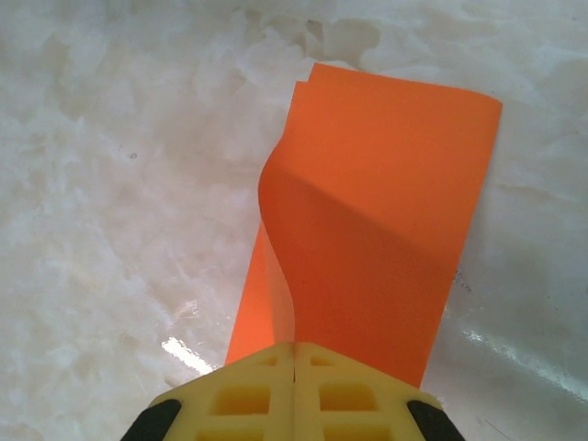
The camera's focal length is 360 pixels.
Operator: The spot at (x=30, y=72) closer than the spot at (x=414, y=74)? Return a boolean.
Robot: False
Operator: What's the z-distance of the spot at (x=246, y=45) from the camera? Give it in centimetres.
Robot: 19.3 cm, roughly.
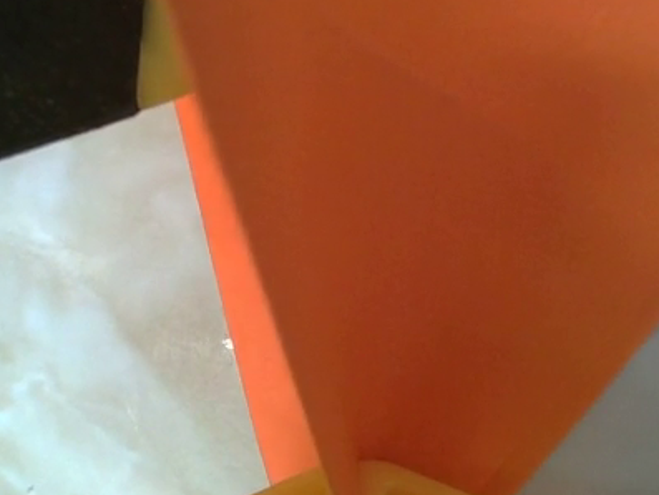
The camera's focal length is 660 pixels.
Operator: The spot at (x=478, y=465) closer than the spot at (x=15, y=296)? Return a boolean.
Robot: True
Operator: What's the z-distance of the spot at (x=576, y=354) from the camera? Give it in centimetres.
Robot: 8.0 cm, roughly.
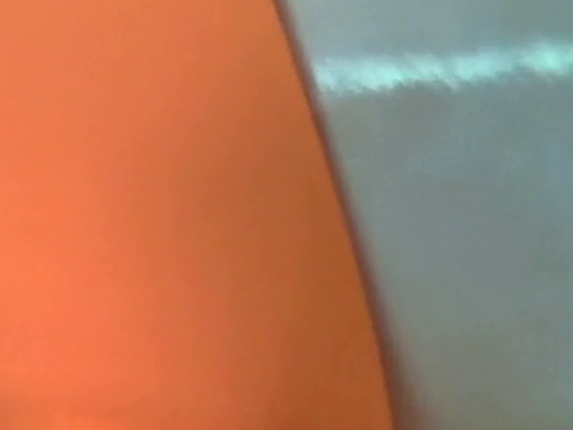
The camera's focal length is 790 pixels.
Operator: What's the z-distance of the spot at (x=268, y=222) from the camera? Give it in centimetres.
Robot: 9.0 cm, roughly.
